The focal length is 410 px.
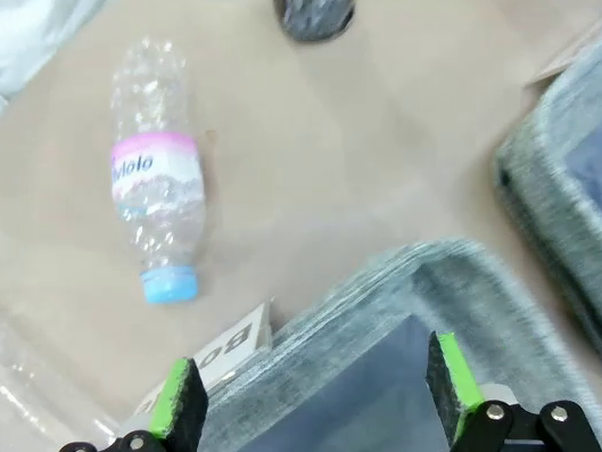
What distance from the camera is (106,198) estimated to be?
282mm

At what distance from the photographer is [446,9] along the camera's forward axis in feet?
0.87

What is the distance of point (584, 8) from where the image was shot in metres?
0.25

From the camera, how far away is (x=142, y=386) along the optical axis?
0.846 feet

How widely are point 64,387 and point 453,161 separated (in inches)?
12.85

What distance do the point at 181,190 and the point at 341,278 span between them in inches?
4.30

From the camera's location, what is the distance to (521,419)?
0.297ft

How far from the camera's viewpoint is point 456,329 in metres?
0.23

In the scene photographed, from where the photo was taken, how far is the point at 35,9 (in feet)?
1.16

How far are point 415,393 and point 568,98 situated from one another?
18.8 centimetres

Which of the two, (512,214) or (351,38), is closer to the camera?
(512,214)

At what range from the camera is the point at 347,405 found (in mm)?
235

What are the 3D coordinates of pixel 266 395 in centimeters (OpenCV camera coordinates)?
(-2.1, 10.5, 24.0)

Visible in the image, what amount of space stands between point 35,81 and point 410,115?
0.33m

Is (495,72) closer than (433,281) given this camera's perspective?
No

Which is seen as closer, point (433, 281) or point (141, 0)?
point (433, 281)

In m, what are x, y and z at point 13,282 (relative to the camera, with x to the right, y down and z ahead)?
(-0.242, 0.045, 0.285)

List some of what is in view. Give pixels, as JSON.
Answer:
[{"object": "Bottle basket", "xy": [385, 309]}, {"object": "clear plastic bottle", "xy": [156, 199]}]
